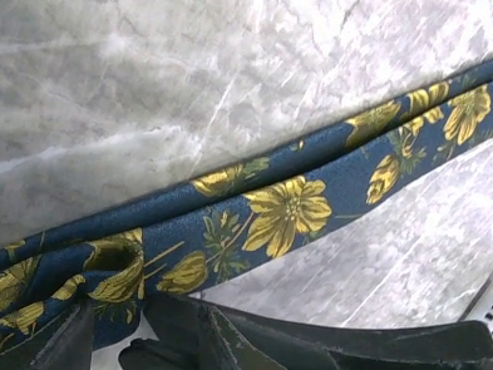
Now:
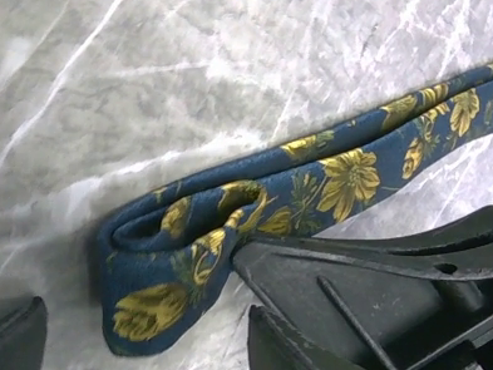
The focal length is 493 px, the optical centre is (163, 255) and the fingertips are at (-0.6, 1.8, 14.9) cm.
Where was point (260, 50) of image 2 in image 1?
[184, 22]
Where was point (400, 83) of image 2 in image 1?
[399, 61]
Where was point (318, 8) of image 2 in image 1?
out of view
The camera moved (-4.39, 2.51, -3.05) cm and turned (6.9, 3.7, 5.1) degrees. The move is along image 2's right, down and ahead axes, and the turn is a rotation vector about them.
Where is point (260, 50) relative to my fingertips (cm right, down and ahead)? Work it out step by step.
Match in image 1: (184, 22)
Lens distortion: small
Without the rotation = (184, 22) rotated by (-6.9, -3.7, -5.1) degrees = (135, 91)
Parallax in x = 135 - 260 = -125 px
Pixels from centre = 135 - 163 = -28 px
Depth = (focal length × move right - pixels from centre × move ahead) / parallax = (493 × (-4.39) - (-28) × (-3.05)) / (-125) = (-2164.27 - 85.4) / (-125) = -2249.67 / (-125) = 18.0 cm
Right of the camera = (x - centre x) × depth / focal length = (260 - 163) × 18.0 / 493 = 3.5 cm
Down from the camera = (y - centre y) × depth / focal length = (50 - 255) × 18.0 / 493 = -7.5 cm
Offset = (right, down, depth) - fingertips = (3.5, -7.5, 18.0) - (-0.6, 1.8, 14.9) = (4.1, -9.3, 3.1) cm
Would closing now pinch that exact spot? no
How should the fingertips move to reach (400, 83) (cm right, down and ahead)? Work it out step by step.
Match in image 1: (399, 61)
Lens distortion: small
Without the rotation = (399, 61) rotated by (-6.9, -3.7, -5.1) degrees = (338, 114)
Parallax in x = 338 - 400 = -62 px
Pixels from centre = 338 - 163 = 175 px
Depth = (focal length × move right - pixels from centre × move ahead) / parallax = (493 × (-4.39) - 175 × (-3.05)) / (-62) = (-2164.27 - (-533.75)) / (-62) = -1630.52 / (-62) = 26.3 cm
Right of the camera ≈ 12.8 cm
Down from the camera ≈ -9.3 cm
Offset = (right, down, depth) - fingertips = (12.8, -9.3, 26.3) - (-0.6, 1.8, 14.9) = (13.4, -11.1, 11.4) cm
Would closing now pinch that exact spot? no
